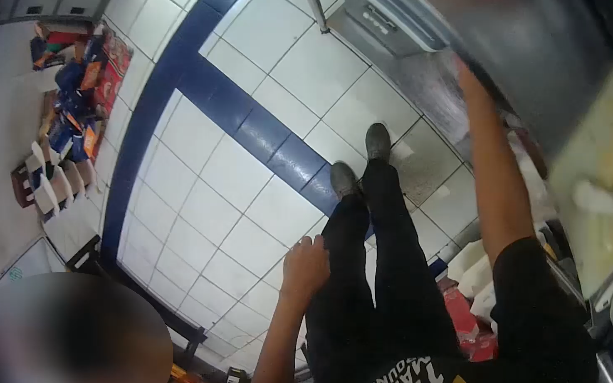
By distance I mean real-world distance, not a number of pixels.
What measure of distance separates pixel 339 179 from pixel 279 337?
0.810 meters

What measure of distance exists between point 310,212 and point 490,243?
94.8 centimetres

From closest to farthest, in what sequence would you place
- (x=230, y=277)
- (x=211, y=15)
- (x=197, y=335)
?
(x=211, y=15)
(x=230, y=277)
(x=197, y=335)

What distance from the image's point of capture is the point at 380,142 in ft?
3.368

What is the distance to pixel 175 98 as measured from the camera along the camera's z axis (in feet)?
3.570

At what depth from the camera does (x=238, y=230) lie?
1.313 meters

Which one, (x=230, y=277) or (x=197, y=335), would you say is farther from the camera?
(x=197, y=335)

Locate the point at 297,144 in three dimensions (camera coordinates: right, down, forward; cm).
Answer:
(-4.1, -20.0, 108.0)

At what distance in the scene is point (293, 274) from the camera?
1.397 ft

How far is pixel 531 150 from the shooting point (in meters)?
0.191

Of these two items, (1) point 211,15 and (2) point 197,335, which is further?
(2) point 197,335

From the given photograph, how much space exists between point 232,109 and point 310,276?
2.906 feet

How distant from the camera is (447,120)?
836mm

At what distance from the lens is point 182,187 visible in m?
1.259

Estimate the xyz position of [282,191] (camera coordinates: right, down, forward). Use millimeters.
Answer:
(-108, -2, 1175)

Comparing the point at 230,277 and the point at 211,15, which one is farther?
the point at 230,277

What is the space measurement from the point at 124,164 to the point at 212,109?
729 millimetres

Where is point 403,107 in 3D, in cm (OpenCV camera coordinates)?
(39.3, -34.9, 96.6)

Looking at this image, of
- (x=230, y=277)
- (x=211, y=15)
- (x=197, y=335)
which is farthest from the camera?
(x=197, y=335)

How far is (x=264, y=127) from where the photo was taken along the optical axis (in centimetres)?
107.2

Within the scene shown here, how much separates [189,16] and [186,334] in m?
2.322

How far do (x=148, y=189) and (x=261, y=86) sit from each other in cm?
90.6

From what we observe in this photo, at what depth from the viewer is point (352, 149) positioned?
3.433 ft
